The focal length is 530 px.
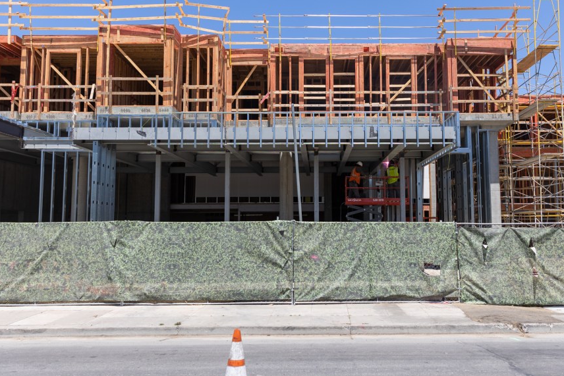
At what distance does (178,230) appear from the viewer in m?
12.2

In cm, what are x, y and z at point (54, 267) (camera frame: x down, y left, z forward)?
(178, 509, 1243)

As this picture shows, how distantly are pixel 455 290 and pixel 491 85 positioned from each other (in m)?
16.6

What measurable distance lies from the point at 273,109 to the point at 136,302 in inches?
492

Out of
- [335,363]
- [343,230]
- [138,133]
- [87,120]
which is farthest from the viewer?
[87,120]

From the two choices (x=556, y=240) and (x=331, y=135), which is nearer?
(x=556, y=240)

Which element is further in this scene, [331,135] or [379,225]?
[331,135]

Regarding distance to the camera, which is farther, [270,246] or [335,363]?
[270,246]

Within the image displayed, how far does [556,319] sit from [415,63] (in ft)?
50.6

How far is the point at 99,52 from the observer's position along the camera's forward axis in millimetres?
22508

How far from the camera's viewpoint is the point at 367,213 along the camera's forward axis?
23.5 metres

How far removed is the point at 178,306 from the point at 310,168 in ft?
48.6

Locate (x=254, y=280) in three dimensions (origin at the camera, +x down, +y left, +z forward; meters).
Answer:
(2.07, 0.60, 12.11)

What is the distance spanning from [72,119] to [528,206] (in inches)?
847

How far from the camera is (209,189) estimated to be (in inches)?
1195

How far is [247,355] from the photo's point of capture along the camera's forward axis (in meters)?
8.11

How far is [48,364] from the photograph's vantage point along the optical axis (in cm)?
786

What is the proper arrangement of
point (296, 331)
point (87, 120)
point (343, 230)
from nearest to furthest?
1. point (296, 331)
2. point (343, 230)
3. point (87, 120)

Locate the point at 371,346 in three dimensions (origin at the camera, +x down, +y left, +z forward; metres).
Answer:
(2.57, -1.47, 8.68)

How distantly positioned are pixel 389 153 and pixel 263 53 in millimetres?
7931

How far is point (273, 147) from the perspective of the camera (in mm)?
19568

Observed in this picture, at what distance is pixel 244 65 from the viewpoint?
25088 millimetres

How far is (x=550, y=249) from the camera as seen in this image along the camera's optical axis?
37.0ft
